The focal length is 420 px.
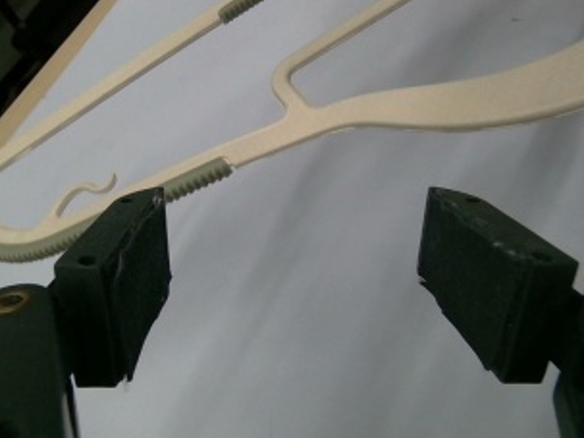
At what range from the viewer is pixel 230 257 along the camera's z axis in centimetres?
22.3

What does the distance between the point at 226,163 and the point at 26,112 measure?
1.262 feet

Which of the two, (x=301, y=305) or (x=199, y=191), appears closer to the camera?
(x=301, y=305)

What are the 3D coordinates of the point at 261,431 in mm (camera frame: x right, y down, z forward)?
(-13, 90, 176)

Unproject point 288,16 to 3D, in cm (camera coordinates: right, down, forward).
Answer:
(-0.3, -14.8, 30.4)

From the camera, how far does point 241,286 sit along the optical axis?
0.695ft

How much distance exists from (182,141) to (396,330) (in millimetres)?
186

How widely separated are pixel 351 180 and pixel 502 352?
14.5 cm

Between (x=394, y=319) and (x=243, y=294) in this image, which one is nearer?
(x=394, y=319)

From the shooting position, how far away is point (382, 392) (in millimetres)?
167

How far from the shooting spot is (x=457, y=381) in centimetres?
16.0

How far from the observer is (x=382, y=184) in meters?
0.211

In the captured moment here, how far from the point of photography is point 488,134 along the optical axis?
204 mm

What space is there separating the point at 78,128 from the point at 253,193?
0.194 meters

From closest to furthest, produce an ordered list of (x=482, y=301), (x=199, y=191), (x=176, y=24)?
(x=482, y=301) → (x=199, y=191) → (x=176, y=24)

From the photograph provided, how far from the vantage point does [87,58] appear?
1.266ft

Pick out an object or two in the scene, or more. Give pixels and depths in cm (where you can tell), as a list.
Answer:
- ribbed shoulder [29,246]: 14.2 cm
- cream hanger [478,97]

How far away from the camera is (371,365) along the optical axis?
173mm
